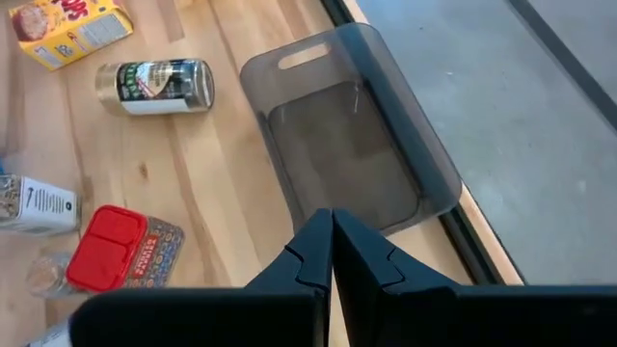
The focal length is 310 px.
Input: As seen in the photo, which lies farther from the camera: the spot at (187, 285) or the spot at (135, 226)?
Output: The spot at (187, 285)
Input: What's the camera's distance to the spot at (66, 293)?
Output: 11.2 inches
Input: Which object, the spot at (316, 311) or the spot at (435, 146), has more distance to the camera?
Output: The spot at (435, 146)
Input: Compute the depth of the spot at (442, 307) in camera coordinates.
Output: 1.5 inches
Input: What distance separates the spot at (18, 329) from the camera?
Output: 12.3 inches
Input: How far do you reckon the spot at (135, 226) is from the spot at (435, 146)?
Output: 9.9 inches
